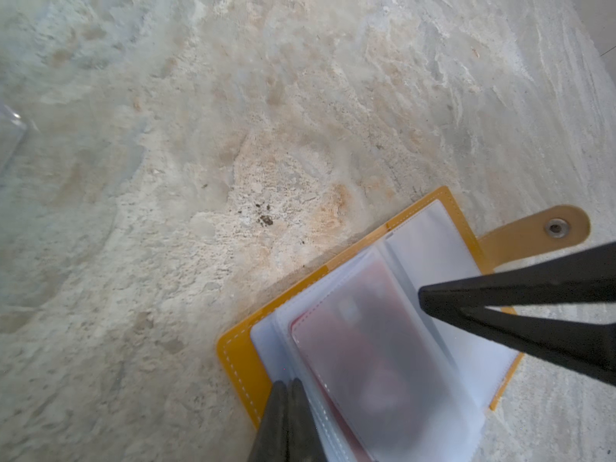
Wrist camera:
For the counter seen at (209, 160) versus the surface at (201, 414), the deeper object is the counter seen at (209, 160).
The range from the camera to the surface at (49, 129) is 88mm.
The camera's distance to the yellow card holder seen at (237, 360) comes out to 93mm.
As far as I can tell, the surface at (269, 293) is 108mm from the camera.
Looking through the camera, the surface at (64, 149) is about 89mm away.
The surface at (123, 135) sits 99mm from the camera.
The estimated depth of the surface at (181, 206) from the camera is 102mm.
The counter seen at (209, 160) lies at a distance from the yellow card holder seen at (237, 360) of about 79mm.
